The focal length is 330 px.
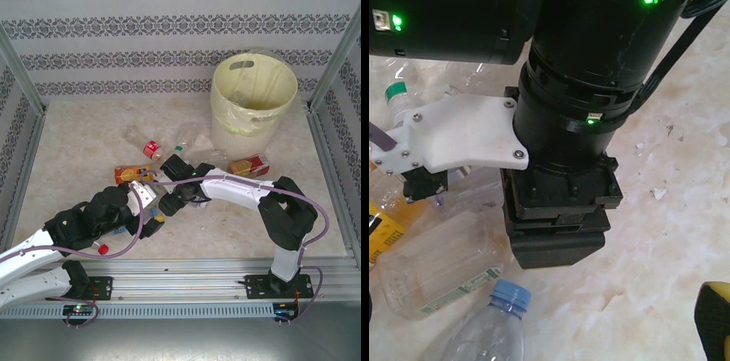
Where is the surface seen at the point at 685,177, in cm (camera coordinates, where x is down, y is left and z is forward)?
(-0.3, -13.4, 33.5)

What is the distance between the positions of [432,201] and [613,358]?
22.4 cm

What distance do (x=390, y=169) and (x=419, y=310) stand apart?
7.03 inches

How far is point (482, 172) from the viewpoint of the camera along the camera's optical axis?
0.355 meters

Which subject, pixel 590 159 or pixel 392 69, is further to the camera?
pixel 392 69

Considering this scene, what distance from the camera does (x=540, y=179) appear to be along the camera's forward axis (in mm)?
178

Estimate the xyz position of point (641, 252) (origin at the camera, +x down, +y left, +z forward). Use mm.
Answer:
(66, -83, 304)

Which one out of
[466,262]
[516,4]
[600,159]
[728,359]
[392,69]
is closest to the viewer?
[728,359]

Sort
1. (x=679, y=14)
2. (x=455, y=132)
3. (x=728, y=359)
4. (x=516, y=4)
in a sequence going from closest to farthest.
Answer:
(x=728, y=359) → (x=516, y=4) → (x=679, y=14) → (x=455, y=132)

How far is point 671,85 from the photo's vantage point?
391 millimetres

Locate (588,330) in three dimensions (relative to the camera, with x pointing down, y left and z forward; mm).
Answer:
(125, -32, 279)

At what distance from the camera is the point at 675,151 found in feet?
1.146

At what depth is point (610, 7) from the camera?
115 millimetres

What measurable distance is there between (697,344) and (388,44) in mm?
293

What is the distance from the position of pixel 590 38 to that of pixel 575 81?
0.019 m

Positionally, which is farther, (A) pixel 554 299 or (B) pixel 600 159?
(A) pixel 554 299

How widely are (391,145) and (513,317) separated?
0.168m

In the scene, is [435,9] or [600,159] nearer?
[435,9]

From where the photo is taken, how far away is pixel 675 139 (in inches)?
14.03

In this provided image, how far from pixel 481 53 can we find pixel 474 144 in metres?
0.061

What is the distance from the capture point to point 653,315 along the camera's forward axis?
0.919ft

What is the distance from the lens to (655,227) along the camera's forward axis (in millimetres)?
315

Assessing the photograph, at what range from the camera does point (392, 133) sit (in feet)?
0.525
